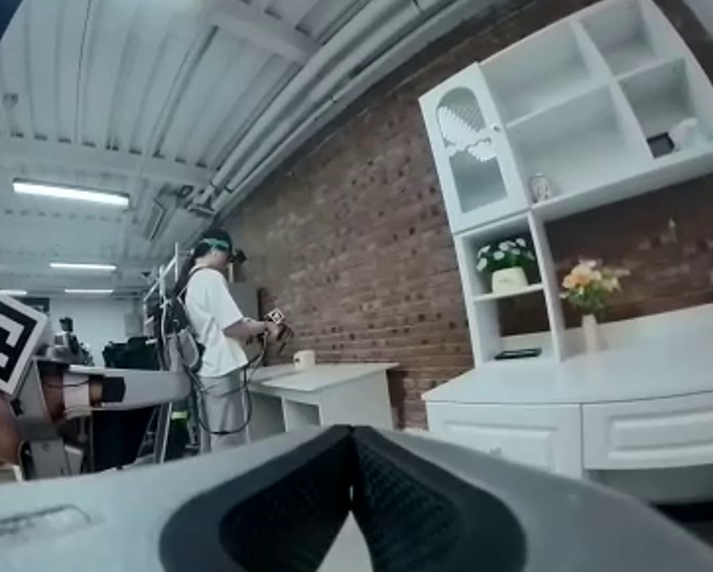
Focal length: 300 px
<question>Find the depth of the spot at pixel (426, 36). Give it in meters. Roughly is fine.</question>
<answer>1.4 m.</answer>
<question>camera to the spot at pixel (274, 111) distance pls
Give it in meters. Roughly is fine.</question>
<answer>1.9 m.</answer>
<question>Depth estimate for the spot at pixel (249, 186), please. Give it in meters. Roughly is fine.</question>
<answer>3.0 m.</answer>
<question>Tell me: the spot at pixel (377, 237) or the spot at pixel (282, 170), which is nearer the camera?</question>
<answer>The spot at pixel (377, 237).</answer>
<question>From the camera, how far is the spot at pixel (117, 150)? Give it in meters. Roughly is fine.</question>
<answer>2.3 m.</answer>
<question>What's the camera depth reading for the spot at pixel (182, 202)? Give it in meters. Roughly is fine.</question>
<answer>3.3 m.</answer>
